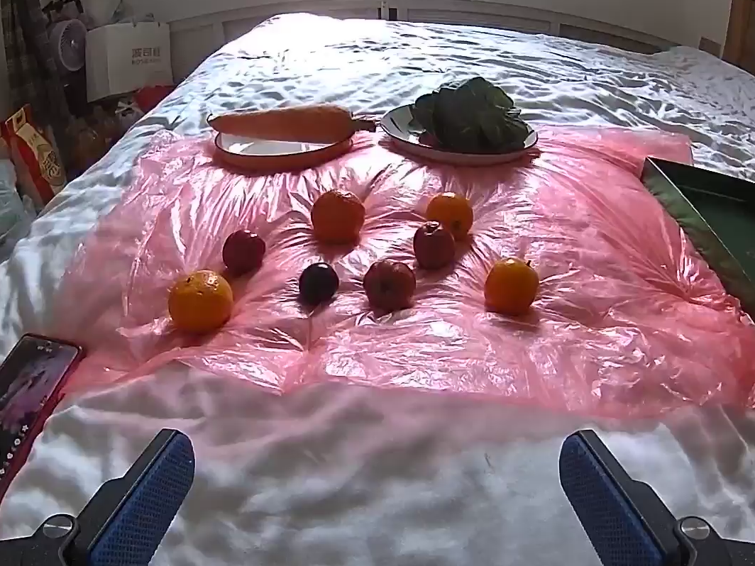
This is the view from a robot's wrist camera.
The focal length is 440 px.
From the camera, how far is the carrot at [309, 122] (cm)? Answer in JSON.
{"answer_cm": 47.2}
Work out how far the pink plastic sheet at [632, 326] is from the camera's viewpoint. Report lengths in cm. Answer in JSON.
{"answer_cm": 24.8}
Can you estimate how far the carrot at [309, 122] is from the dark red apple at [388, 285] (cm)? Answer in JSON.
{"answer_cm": 29.4}
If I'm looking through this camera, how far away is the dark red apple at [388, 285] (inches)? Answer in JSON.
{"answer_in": 10.8}
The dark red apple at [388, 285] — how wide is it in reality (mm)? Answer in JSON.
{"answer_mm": 33}
